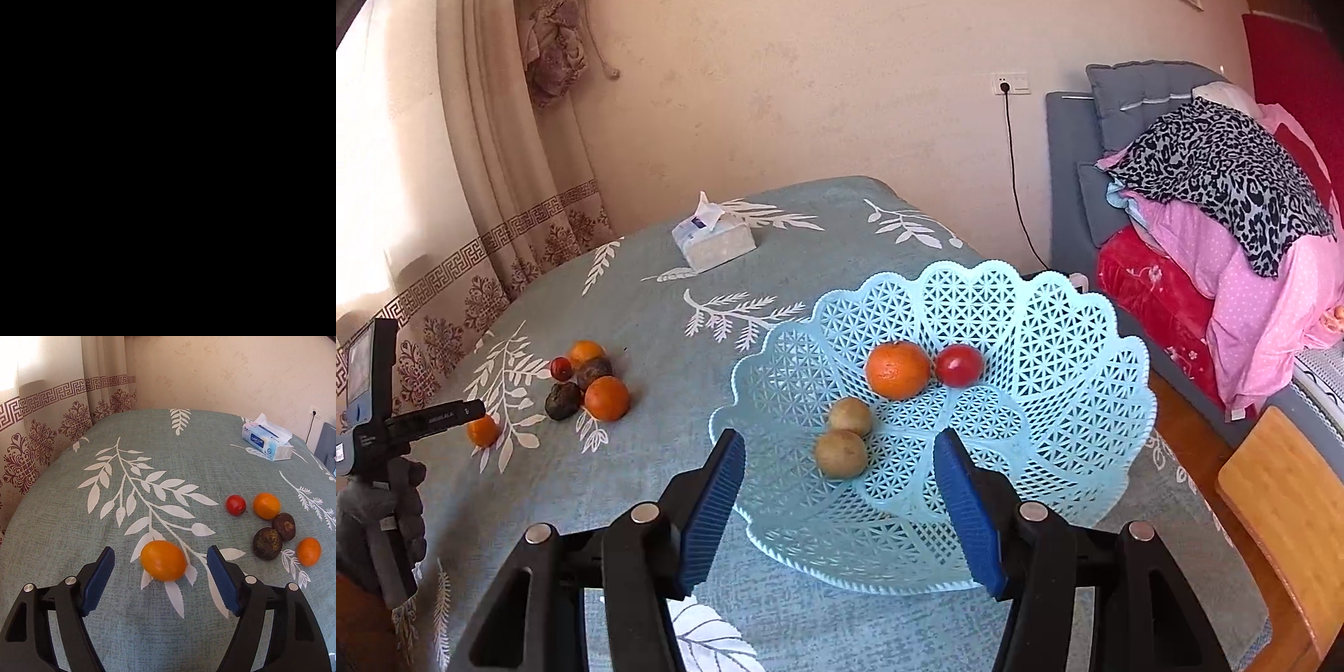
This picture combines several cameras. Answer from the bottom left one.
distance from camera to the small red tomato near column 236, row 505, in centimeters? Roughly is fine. Roughly 19 centimeters
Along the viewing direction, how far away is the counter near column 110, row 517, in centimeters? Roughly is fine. Roughly 19 centimeters
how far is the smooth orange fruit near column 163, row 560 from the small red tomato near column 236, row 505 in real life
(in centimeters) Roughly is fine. Roughly 12 centimeters
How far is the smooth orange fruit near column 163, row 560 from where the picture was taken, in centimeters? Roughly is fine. Roughly 13 centimeters
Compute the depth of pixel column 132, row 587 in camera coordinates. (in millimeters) Roughly 137 millimeters
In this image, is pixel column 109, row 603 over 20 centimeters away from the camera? No
